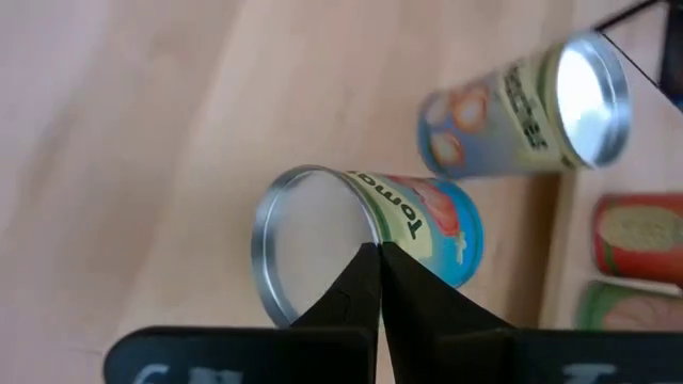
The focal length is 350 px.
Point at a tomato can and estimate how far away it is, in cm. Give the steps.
Location: (636, 229)
Opposite edges: (637, 194), (637, 277)
Span in pixels = 277 - 194 = 83 px
Physical span ≈ 6.0 cm
Distance from the camera = focal length × physical span / span in pixels = 350 × 6.0 / 83 = 25.3 cm
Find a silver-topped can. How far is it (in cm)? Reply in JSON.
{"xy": [537, 118], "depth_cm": 16.4}
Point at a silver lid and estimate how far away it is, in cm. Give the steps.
Location: (593, 105)
Opposite edges: (583, 34), (602, 165)
Span in pixels = √((602 - 583)² + (165 - 34)²) = 132 px
Physical span ≈ 6.7 cm
Distance from the camera = focal length × physical span / span in pixels = 350 × 6.7 / 132 = 17.8 cm
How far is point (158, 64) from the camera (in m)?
0.165
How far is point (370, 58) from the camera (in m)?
0.225
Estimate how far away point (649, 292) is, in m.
0.230
